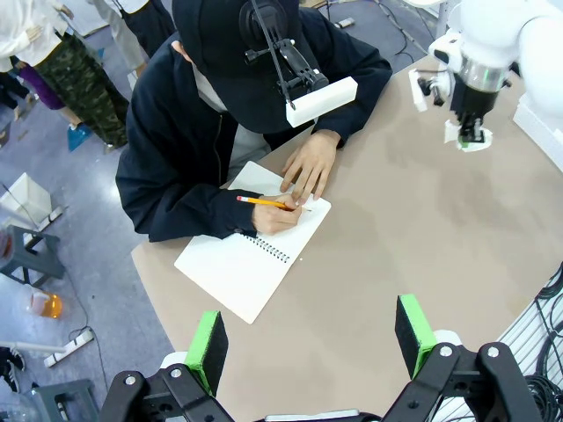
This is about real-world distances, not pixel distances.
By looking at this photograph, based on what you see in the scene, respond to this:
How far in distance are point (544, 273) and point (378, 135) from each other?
47.2 centimetres

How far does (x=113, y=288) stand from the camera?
5.365 ft

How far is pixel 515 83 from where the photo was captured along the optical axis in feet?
2.09

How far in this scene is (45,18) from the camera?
1.01m

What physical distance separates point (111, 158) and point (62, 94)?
0.65 metres

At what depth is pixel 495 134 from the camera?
604 mm

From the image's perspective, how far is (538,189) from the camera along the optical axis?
0.54 metres

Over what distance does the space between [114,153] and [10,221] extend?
3.185 feet

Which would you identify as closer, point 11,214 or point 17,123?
point 11,214

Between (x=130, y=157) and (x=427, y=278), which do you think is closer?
(x=427, y=278)

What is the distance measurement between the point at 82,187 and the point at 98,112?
1.990ft

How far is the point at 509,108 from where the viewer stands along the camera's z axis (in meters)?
0.62

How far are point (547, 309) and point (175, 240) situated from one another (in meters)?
0.92

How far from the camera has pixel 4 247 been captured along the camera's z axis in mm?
1403

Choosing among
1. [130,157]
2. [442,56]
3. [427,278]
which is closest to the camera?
[442,56]

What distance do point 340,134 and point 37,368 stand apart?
92.43 inches

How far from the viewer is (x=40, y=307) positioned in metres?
1.48

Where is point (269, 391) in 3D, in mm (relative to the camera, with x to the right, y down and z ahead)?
(-19, 321, 518)

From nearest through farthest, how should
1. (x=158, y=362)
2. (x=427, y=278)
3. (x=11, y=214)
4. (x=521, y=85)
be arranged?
(x=427, y=278)
(x=521, y=85)
(x=158, y=362)
(x=11, y=214)

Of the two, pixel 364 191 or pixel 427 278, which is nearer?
pixel 427 278

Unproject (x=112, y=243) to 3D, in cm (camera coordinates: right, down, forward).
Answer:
(-102.0, 17.6, 174.6)

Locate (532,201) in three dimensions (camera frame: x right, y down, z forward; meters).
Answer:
(0.546, -0.029, 0.535)

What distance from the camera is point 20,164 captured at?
2.30m
